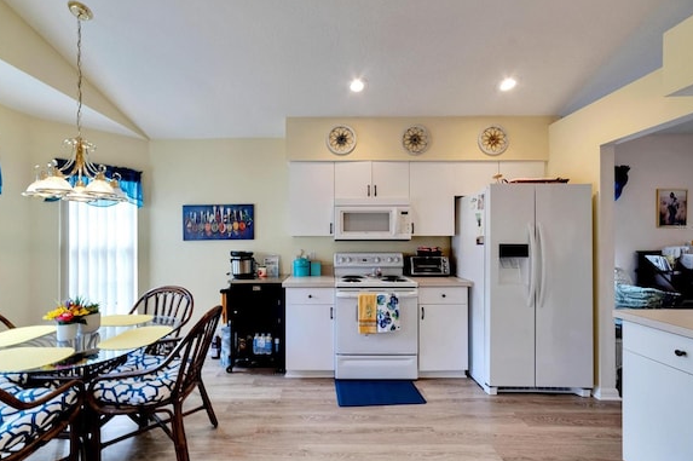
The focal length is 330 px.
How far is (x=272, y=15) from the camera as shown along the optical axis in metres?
2.34

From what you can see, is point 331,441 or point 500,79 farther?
point 500,79

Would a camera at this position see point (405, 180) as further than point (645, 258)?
No

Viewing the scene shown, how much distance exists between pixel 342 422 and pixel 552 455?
1.37 m

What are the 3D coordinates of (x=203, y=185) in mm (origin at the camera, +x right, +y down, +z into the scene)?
(-1725, -541, 3841)

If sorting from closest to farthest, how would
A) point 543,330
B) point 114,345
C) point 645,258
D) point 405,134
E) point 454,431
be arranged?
point 114,345
point 454,431
point 543,330
point 405,134
point 645,258

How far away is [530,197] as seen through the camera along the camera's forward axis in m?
2.94

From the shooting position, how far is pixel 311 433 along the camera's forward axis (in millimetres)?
2326

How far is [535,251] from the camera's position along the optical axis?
289 centimetres

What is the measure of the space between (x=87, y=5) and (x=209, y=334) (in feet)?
7.95

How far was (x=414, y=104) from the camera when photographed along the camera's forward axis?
3.35 m

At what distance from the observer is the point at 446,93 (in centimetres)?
322

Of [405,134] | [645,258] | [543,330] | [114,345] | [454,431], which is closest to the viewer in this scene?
[114,345]

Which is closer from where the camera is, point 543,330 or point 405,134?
point 543,330

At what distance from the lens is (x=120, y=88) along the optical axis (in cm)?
296

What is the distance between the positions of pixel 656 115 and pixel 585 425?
2.33 meters

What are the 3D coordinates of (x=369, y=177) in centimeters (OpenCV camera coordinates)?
(24, -57, 352)

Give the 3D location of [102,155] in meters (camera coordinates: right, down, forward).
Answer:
(-2.72, -0.83, 3.48)

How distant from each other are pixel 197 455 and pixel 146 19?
9.94ft

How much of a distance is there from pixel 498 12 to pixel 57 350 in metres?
3.61

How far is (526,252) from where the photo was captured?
9.56 ft

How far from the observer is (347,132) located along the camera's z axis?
349 cm

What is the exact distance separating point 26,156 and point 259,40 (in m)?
2.60
